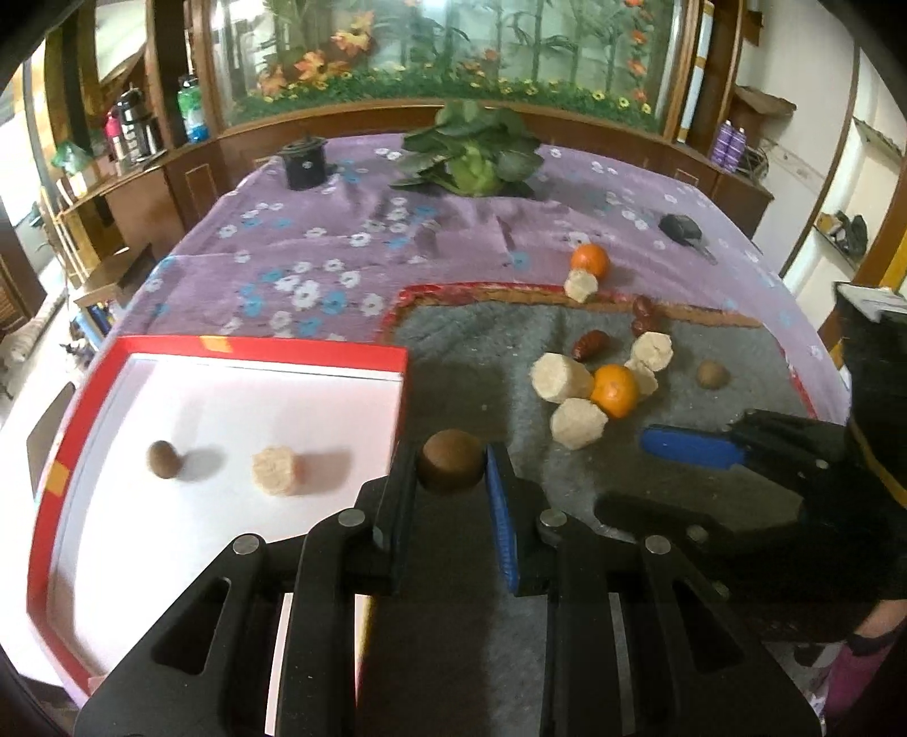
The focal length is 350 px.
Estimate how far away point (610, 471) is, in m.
0.174
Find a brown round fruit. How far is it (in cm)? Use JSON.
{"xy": [451, 461], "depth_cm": 11.0}
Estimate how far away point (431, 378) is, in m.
0.207
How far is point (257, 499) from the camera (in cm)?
15.2
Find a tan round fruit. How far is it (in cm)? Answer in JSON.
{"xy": [713, 375], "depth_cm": 20.1}
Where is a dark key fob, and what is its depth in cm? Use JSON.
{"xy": [682, 230], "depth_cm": 34.4}
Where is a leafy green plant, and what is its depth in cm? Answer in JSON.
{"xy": [471, 153], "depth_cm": 32.7}
